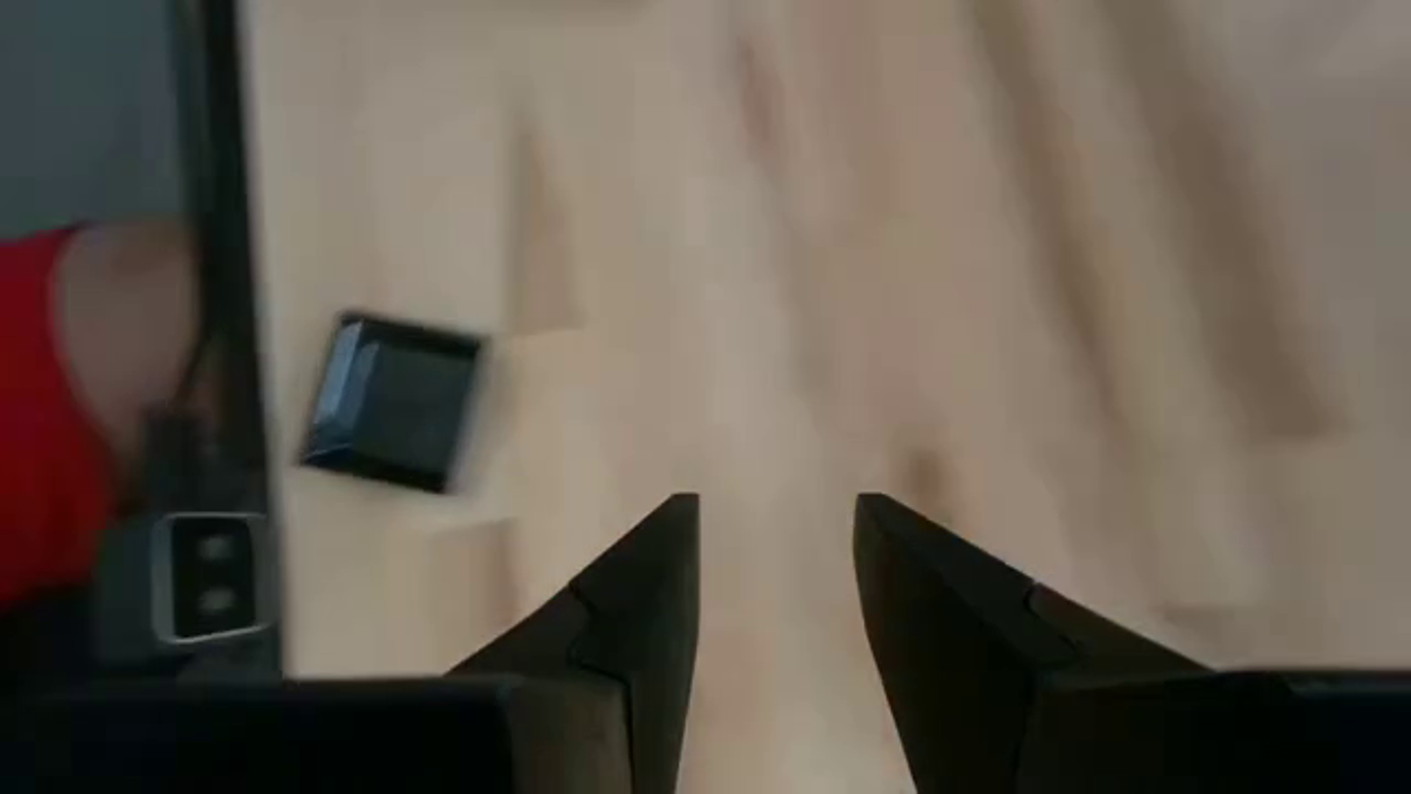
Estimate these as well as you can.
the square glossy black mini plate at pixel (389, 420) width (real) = 6.0 centimetres
